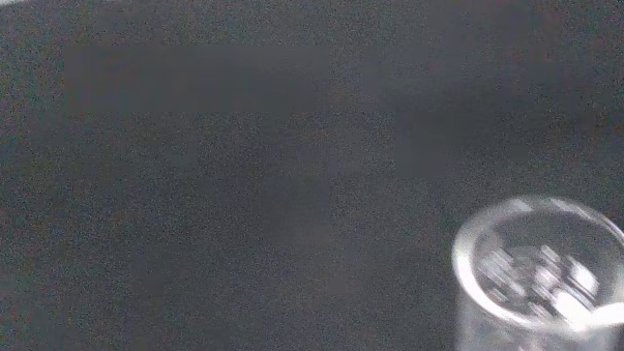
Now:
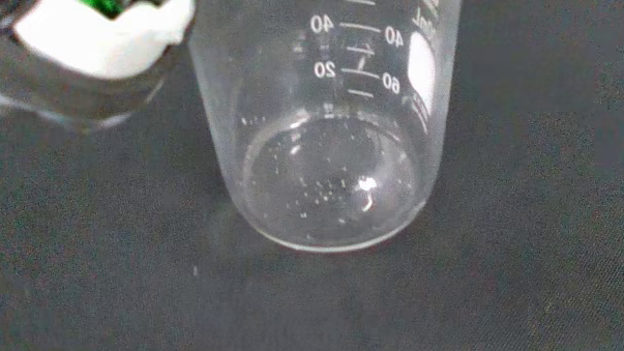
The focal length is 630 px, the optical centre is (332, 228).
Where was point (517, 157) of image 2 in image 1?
out of view
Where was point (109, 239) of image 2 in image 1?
out of view
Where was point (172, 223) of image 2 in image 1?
out of view
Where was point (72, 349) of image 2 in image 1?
out of view
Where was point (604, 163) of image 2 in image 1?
out of view
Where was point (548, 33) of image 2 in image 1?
out of view
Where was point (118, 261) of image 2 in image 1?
out of view
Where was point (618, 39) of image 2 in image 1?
out of view
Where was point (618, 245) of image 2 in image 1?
out of view
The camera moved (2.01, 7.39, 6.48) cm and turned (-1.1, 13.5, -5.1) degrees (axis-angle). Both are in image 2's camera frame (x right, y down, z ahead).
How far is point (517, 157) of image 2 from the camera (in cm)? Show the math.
Same point in image 1: out of view, so can't triangulate
Estimated depth ≈ 22.3 cm
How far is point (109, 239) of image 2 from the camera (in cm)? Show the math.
Same point in image 1: out of view, so can't triangulate
Estimated depth ≈ 18.4 cm
